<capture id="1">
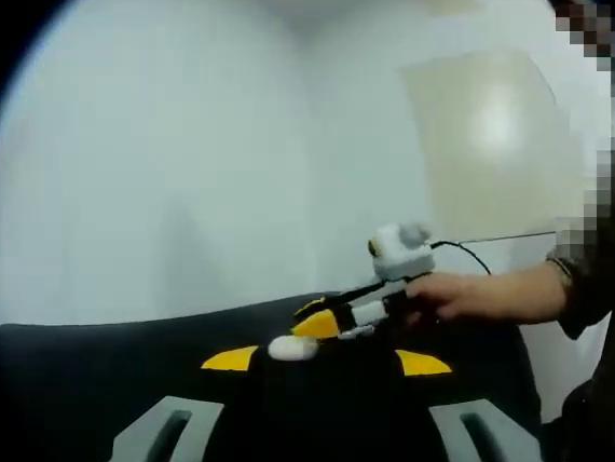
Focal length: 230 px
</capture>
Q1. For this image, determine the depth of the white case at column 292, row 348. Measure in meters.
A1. 0.253 meters

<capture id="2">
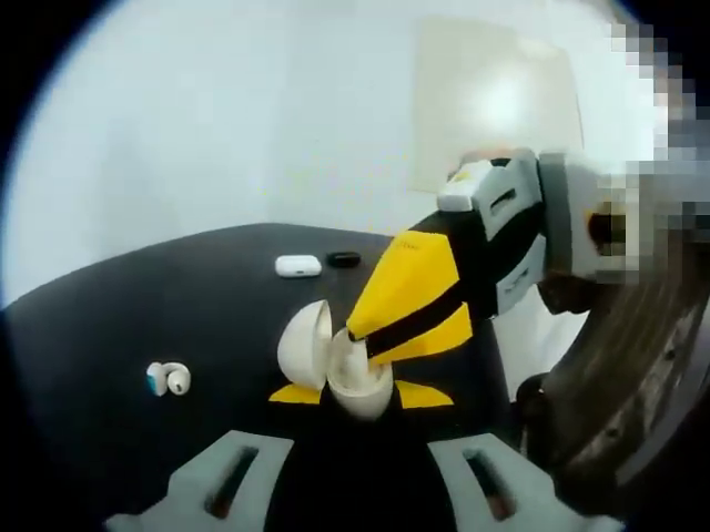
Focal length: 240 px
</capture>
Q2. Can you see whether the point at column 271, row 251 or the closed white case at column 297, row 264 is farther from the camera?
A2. The point at column 271, row 251

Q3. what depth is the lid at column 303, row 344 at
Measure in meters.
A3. 0.086 meters

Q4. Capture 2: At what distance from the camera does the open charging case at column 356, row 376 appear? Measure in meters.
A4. 0.086 meters

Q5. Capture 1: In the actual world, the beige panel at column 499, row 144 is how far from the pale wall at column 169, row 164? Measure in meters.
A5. 1.003 meters

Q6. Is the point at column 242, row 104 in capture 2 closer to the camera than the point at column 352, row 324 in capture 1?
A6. No

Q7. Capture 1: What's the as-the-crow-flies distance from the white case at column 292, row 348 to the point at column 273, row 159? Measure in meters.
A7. 0.735 meters

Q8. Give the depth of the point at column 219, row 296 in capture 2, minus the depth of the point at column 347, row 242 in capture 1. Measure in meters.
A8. -0.659 meters

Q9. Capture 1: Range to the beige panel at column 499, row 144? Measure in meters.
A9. 0.497 meters

